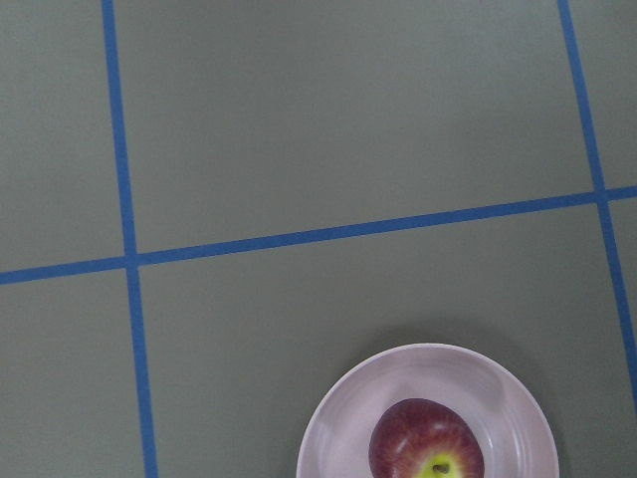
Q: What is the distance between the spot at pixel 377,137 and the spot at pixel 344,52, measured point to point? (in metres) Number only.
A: 0.082
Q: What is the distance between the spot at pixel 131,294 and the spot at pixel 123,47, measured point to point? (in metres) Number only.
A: 0.215
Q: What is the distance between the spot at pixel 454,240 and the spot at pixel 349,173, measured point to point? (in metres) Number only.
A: 0.106
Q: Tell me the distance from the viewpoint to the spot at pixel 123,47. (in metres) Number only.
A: 0.404
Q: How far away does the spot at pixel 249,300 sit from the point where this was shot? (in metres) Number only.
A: 0.386
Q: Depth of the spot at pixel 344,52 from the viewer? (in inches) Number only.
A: 16.1
